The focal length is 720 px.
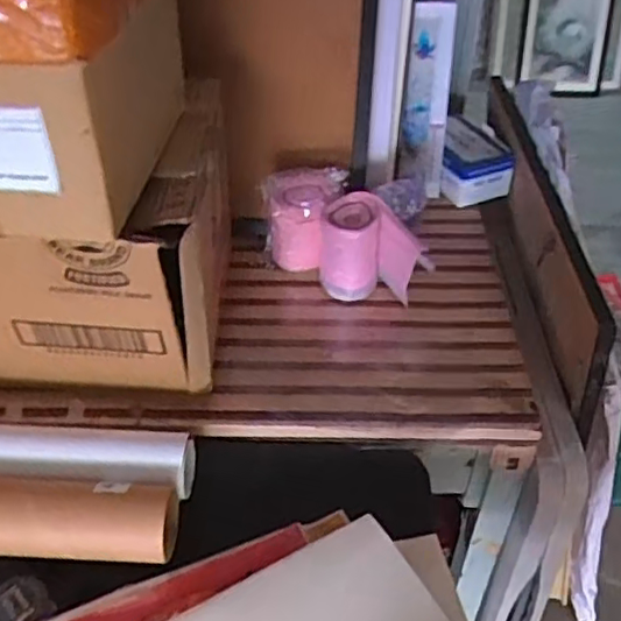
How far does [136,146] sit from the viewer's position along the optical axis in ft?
3.221

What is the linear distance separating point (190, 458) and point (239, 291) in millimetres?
298

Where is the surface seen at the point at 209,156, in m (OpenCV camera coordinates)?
(-0.113, -0.171, 0.805)

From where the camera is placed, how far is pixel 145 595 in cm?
68.0

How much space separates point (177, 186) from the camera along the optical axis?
0.735m

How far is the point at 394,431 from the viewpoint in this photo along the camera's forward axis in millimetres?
850

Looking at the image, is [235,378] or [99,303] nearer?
[99,303]

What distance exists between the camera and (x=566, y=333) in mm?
1015

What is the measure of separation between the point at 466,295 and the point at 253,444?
15.05 inches

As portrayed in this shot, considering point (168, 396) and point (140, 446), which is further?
point (168, 396)

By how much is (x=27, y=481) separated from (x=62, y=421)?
0.123 metres

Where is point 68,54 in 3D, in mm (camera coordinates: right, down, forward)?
(-182, -192, 544)

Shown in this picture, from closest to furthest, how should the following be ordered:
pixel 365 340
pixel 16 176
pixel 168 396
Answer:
pixel 16 176 → pixel 168 396 → pixel 365 340

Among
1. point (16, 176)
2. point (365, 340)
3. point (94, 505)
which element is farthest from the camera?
point (365, 340)

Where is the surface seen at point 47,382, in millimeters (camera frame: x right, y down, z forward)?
(-309, 85, 847)

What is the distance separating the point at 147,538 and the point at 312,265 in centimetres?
47.9

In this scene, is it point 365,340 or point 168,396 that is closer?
point 168,396

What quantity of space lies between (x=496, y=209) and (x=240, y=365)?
0.540m

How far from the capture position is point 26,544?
2.296ft

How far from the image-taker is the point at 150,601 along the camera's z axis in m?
0.678

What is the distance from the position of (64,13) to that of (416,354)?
1.919ft

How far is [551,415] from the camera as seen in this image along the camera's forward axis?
933 mm

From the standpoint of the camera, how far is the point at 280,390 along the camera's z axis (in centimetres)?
89.1
